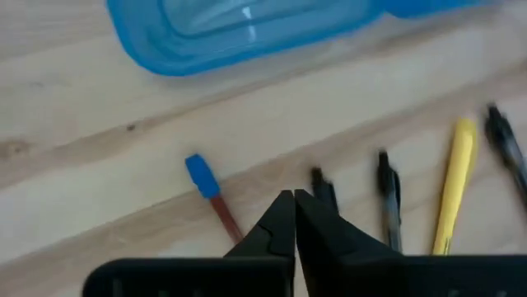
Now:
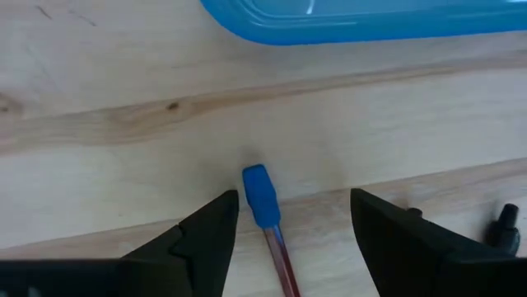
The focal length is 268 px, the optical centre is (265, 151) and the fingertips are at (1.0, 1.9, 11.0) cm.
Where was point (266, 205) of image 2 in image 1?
[206, 182]
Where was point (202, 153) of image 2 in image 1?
[158, 154]
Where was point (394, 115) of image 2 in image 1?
[277, 108]
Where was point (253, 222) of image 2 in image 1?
[201, 196]
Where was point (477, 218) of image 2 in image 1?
[367, 166]
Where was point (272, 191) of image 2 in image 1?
[208, 171]
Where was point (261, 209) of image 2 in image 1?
[203, 185]
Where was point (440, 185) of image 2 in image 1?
[334, 145]
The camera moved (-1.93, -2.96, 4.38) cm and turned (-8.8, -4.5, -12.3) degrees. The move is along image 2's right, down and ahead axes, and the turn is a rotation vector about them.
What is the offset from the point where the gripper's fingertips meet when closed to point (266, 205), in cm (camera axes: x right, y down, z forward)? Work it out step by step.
Same point in image 1: (206, 182)
Lens distortion: small
Corrected for the turn = (206, 182) rotated by (8.8, 4.5, 12.3) degrees = (227, 130)
Parallax in y = 130 - 205 = -75 px
Pixels from centre = 130 - 151 = -21 px
Depth = (focal length · move down - pixels from centre · move ahead) / parallax = (268 · (-2.96) - (-21) · 4.38) / (-75) = (-793.28 - (-91.98)) / (-75) = -701.3 / (-75) = 9.4 cm
Right of the camera = (x - centre x) · depth / focal length = (266 - 265) · 9.4 / 268 = 0.0 cm
Down from the camera = (y - centre y) · depth / focal length = (205 - 151) · 9.4 / 268 = 1.9 cm
From the fingertips = (right, down, depth) - fingertips = (0.0, 1.9, 9.4) - (1.0, 1.9, 11.0) = (-1.0, 0.0, -1.6) cm
Between the fingers? yes
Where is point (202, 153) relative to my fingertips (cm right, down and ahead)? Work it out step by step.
Same point in image 1: (158, 154)
Lens distortion: small
Corrected for the turn = (158, 154) rotated by (8.8, 4.5, 12.3) degrees = (186, 93)
Parallax in y = 93 - 153 = -60 px
Pixels from centre = 93 - 151 = -58 px
Depth = (focal length · move down - pixels from centre · move ahead) / parallax = (268 · (-2.96) - (-58) · 4.38) / (-60) = (-793.28 - (-254.04)) / (-60) = -539.24 / (-60) = 9.0 cm
Right of the camera = (x - centre x) · depth / focal length = (202 - 265) · 9.0 / 268 = -2.1 cm
Down from the camera = (y - centre y) · depth / focal length = (153 - 151) · 9.0 / 268 = 0.1 cm
From the fingertips = (right, down, depth) - fingertips = (-2.1, 0.1, 9.0) - (1.0, 1.9, 11.0) = (-3.1, -1.8, -2.0) cm
Between the fingers? no
